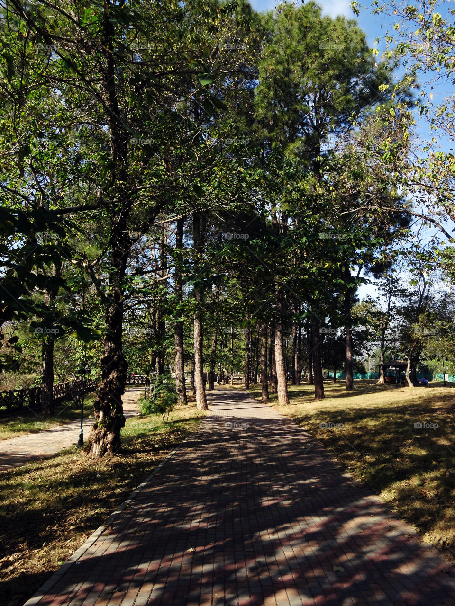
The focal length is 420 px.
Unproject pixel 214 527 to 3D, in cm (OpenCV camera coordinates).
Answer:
(-18, 318, 595)

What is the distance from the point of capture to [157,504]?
694 cm

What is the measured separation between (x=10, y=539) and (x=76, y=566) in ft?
5.10

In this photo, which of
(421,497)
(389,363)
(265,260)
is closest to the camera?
(421,497)

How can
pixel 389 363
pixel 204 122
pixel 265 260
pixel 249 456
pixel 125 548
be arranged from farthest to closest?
1. pixel 389 363
2. pixel 204 122
3. pixel 249 456
4. pixel 265 260
5. pixel 125 548

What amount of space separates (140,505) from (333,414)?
11396 mm

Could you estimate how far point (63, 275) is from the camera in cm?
763

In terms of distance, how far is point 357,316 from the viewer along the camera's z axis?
27.4 feet

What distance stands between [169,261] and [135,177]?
6.81 feet

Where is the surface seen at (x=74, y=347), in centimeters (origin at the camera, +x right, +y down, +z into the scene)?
(-579, 170, 1598)

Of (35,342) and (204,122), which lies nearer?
(35,342)

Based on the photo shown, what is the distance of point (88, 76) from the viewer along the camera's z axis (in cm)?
926

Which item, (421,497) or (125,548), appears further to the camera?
(421,497)

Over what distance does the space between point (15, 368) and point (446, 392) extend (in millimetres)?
20501

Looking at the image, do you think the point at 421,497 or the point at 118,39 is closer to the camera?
the point at 421,497

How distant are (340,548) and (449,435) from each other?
7.03m

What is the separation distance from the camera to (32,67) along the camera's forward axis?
793 cm

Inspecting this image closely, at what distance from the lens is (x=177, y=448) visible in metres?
11.9

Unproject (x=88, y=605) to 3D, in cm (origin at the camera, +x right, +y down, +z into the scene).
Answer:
(-132, 288, 401)

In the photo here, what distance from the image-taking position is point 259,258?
8539 millimetres

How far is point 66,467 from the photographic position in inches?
379

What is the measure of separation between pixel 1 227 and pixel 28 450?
11963 millimetres

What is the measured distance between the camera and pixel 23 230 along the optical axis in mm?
3494
